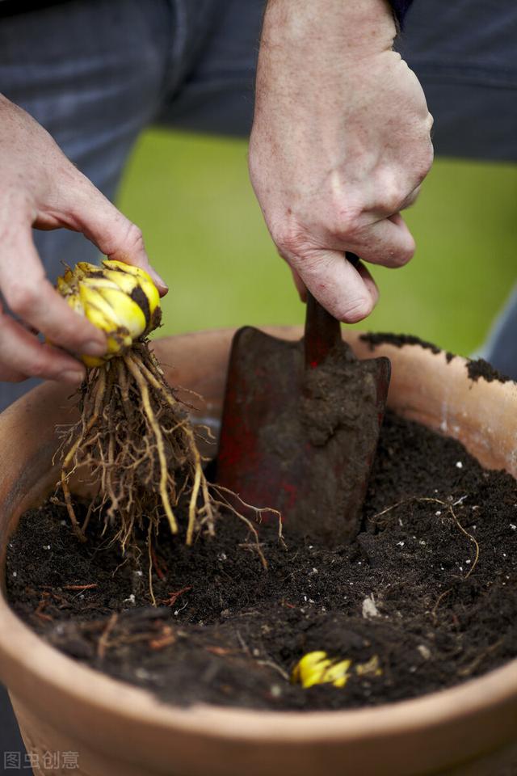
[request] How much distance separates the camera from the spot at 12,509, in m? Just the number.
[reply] 0.582
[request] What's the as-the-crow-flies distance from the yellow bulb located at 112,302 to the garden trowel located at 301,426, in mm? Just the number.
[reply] 160
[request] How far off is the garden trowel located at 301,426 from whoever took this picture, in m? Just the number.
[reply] 0.654
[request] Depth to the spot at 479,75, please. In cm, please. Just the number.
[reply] 78.5
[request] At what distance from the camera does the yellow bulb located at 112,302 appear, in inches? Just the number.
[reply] 21.1
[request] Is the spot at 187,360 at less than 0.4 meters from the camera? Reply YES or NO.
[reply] NO
